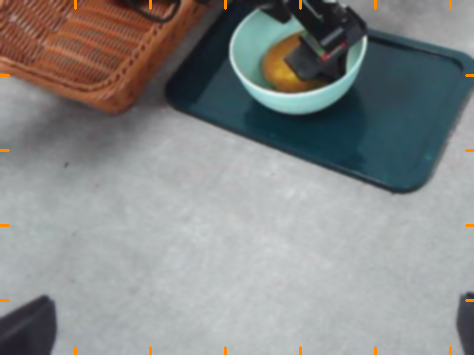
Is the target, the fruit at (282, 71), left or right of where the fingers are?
right
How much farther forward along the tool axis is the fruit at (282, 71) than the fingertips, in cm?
37.8
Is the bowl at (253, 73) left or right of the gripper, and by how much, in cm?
left: 0.3
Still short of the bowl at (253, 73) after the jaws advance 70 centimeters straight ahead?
No.
